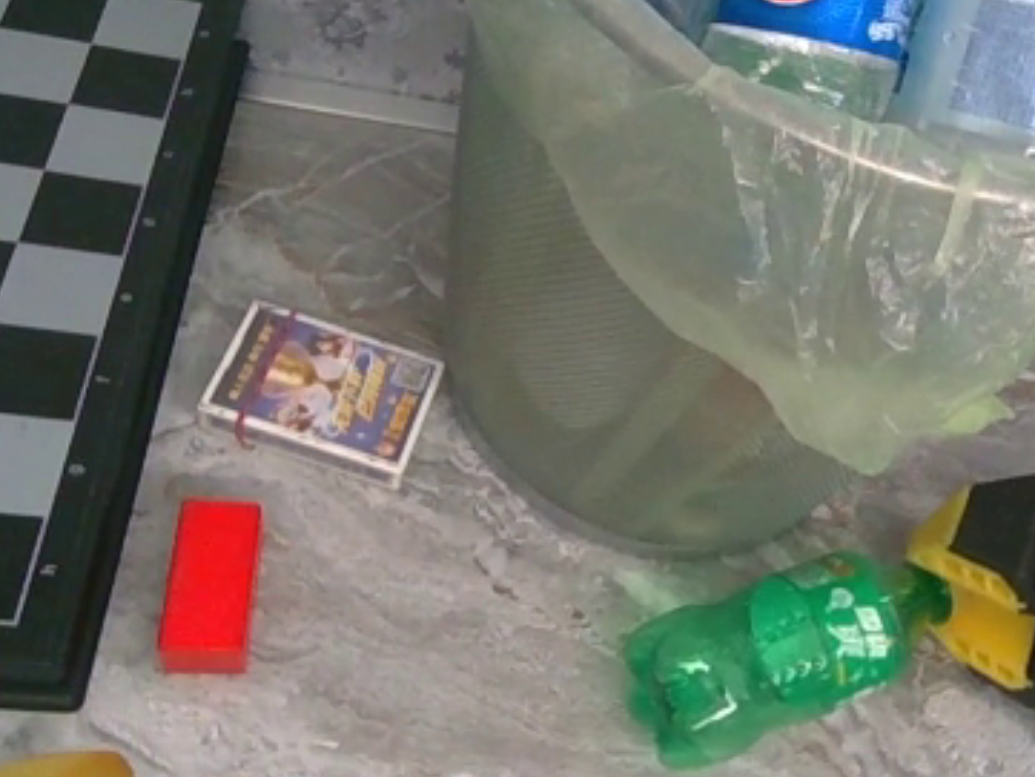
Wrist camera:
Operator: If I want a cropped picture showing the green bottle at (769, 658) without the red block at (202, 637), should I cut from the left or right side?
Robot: left
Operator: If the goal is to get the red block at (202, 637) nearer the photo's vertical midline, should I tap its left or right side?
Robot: left
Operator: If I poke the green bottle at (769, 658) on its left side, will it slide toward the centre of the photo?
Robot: no
